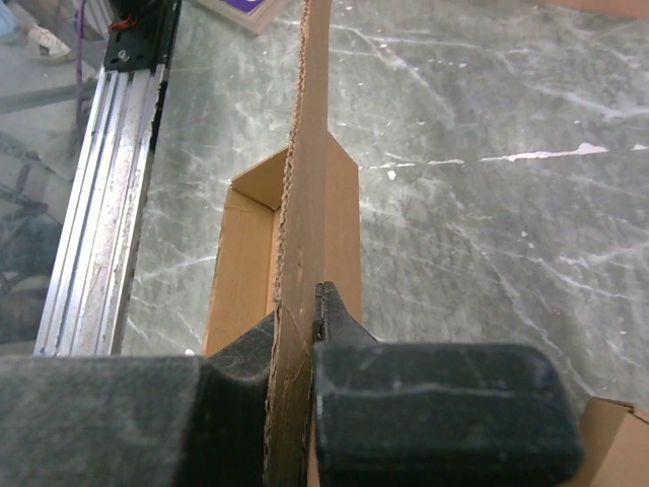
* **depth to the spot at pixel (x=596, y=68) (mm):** 347
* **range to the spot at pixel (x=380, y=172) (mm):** 365
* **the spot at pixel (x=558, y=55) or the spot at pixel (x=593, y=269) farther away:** spot at pixel (x=558, y=55)
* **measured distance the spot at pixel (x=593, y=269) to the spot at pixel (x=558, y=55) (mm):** 199
